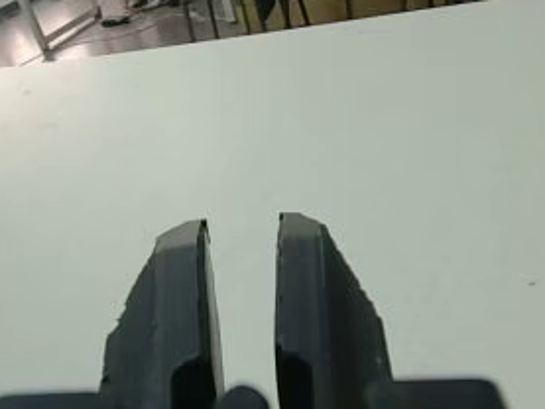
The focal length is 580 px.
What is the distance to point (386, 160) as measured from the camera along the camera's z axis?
15.84 inches

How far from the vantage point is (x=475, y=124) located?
41.5 centimetres

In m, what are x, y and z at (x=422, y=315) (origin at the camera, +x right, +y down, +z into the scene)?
(0.069, 0.051, 0.268)

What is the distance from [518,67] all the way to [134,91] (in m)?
0.39

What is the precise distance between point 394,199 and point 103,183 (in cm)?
24.2

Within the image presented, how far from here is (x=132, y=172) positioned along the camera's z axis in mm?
481

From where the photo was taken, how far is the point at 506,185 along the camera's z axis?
1.130 ft

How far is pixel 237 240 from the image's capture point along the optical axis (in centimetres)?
35.6

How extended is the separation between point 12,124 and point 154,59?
7.62 inches

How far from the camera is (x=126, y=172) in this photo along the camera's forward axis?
48.3 cm

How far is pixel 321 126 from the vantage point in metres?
0.47

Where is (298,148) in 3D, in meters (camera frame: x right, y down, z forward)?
(0.019, -0.042, 0.445)

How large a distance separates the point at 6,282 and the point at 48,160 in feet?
0.66

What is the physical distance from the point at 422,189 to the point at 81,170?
0.969ft

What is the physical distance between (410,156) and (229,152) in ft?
0.48

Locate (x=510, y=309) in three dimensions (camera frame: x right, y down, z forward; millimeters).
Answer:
(106, 47, 259)

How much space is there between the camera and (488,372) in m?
0.23

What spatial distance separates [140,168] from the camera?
1.581 ft
